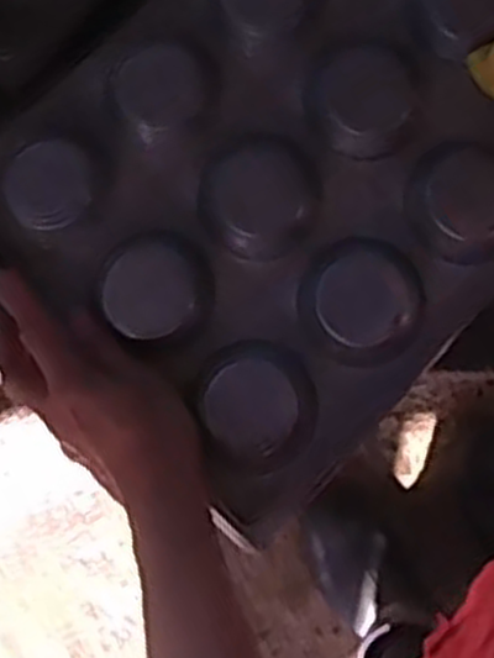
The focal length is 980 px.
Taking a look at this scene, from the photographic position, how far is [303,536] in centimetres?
129.1

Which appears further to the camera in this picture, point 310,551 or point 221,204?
point 310,551

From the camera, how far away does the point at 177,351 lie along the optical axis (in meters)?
0.51

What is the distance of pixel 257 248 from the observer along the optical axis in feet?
1.69

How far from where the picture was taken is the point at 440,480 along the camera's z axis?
51.22 inches

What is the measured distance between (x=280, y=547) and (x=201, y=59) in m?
0.88

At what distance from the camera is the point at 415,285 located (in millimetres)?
504

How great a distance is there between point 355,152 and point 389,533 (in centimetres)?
85.8

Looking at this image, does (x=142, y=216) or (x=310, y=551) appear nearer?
(x=142, y=216)

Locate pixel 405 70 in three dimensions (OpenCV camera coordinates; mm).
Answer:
(86, -139, 512)

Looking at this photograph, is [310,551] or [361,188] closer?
[361,188]

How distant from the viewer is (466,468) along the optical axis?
1.30 m

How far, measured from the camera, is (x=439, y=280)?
1.677ft

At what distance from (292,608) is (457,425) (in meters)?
0.31

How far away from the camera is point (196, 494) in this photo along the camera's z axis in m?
0.48

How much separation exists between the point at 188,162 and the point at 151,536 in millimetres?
187

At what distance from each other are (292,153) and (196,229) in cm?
6.5

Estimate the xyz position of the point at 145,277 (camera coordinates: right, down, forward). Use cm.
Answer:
(-5.3, -2.8, 51.2)

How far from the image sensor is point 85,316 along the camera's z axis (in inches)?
19.91

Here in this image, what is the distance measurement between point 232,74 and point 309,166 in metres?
0.06

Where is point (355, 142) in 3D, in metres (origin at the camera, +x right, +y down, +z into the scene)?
(0.058, -0.100, 0.516)
